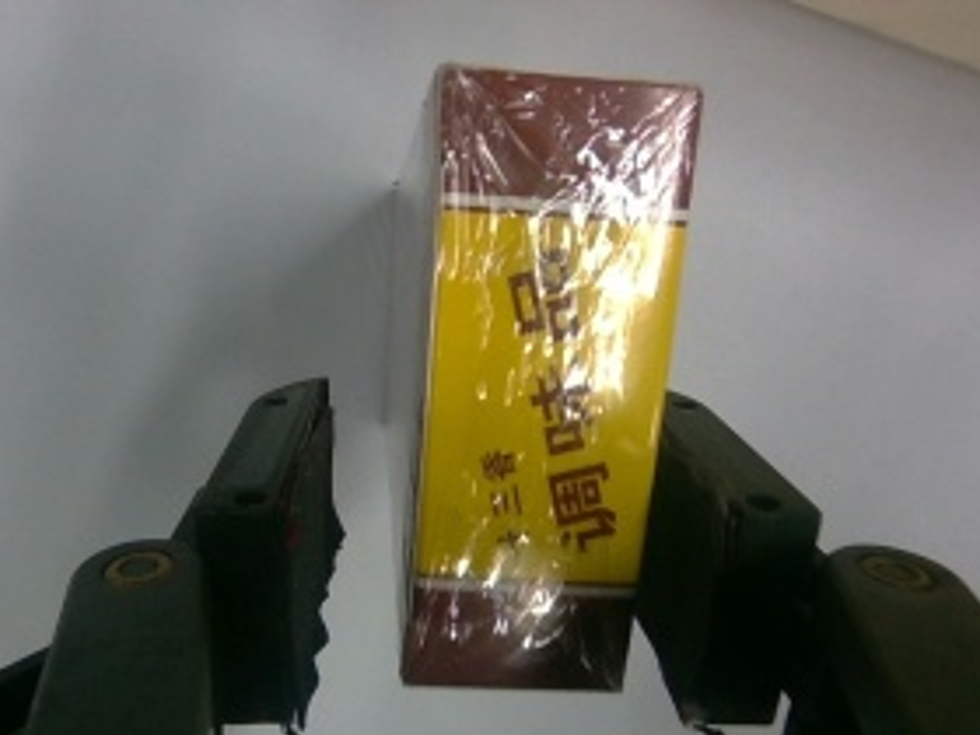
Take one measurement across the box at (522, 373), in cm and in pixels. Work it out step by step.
Physical span ≈ 5.6 cm
Endpoints: (487, 685), (556, 80)
Span in pixels = √((556 - 487)² + (685 - 80)²) = 609 px
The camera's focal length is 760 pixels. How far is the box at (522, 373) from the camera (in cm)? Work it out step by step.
Distance = focal length × physical span / span in pixels = 760 × 5.6 / 609 = 7.0 cm
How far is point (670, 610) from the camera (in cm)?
8.2
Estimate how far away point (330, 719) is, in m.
0.21
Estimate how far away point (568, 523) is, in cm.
7.2
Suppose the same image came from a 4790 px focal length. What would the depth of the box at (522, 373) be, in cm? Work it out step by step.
Distance = focal length × physical span / span in pixels = 4790 × 5.6 / 609 = 44.0 cm
